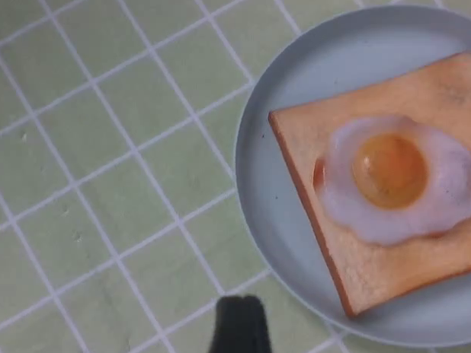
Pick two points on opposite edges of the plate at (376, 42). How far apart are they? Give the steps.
True size ≈ 18.7 cm
Opposite edges: (413, 6), (413, 346)
Apparent size = 346 − 6 = 340 px
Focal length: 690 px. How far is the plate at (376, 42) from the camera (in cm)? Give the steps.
Depth = focal length × true size / apparent size = 690 × 18.7 / 340 = 38.0 cm
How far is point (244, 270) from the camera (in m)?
0.378
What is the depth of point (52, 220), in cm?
38.5
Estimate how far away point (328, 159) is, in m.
0.364
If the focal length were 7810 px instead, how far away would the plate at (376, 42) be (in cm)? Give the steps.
Depth = focal length × true size / apparent size = 7810 × 18.7 / 340 = 429.6 cm
